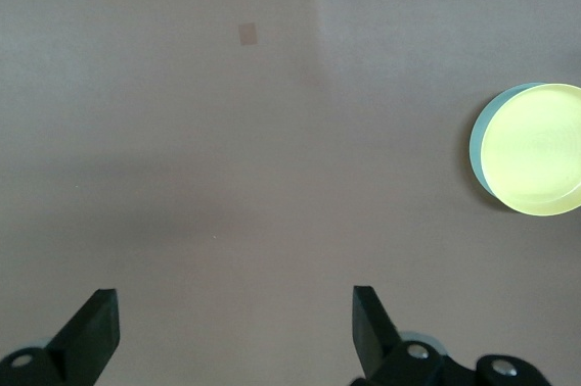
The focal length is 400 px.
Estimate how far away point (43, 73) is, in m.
0.575
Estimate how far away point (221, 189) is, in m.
0.592
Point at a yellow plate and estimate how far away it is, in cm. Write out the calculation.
Position in the image: (535, 138)
Opposite edges: (533, 87), (533, 214)
Size in the image = 214 - 87 = 127 px
Actual size ≈ 18.3 cm
Distance = focal length × actual size / size in the image = 400 × 18.3 / 127 = 57.6 cm
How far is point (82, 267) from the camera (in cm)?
61.4
